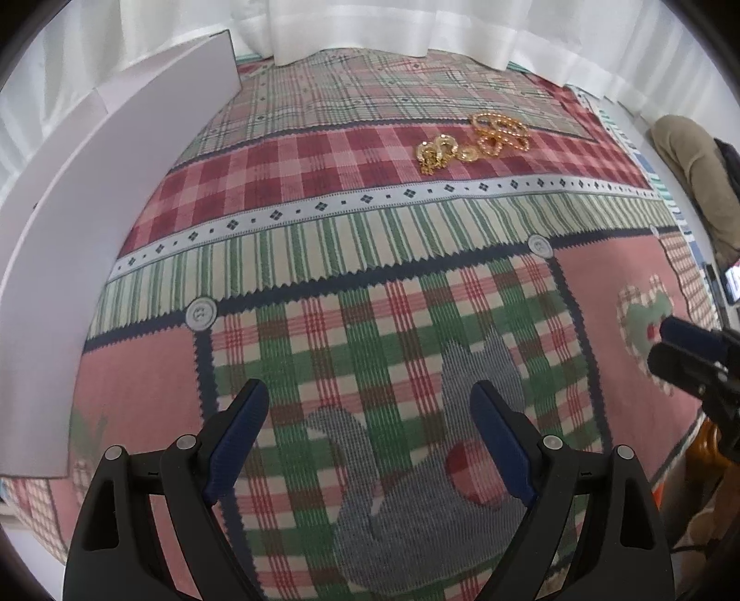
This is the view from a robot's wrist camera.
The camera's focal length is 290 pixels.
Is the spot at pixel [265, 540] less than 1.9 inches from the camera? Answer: No.
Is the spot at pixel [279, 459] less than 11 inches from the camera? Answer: Yes.
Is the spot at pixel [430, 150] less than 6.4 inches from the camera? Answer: No.
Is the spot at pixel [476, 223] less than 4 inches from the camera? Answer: No.
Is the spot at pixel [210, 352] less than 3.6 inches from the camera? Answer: No.
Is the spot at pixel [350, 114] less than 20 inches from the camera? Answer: Yes.
